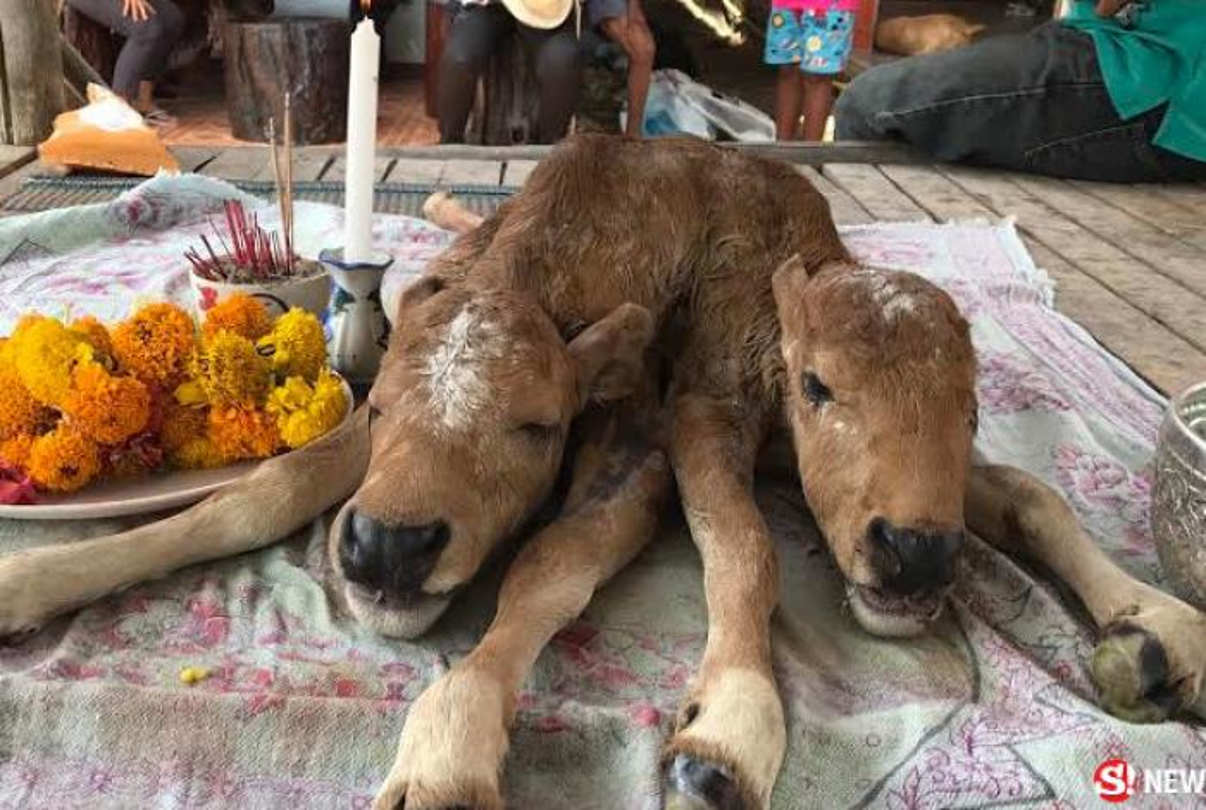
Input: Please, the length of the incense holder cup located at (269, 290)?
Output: Around 3.8 in.
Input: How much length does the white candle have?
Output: Around 6.9 in.
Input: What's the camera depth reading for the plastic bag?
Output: Around 114.1 in.
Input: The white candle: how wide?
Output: Around 0.6 in.
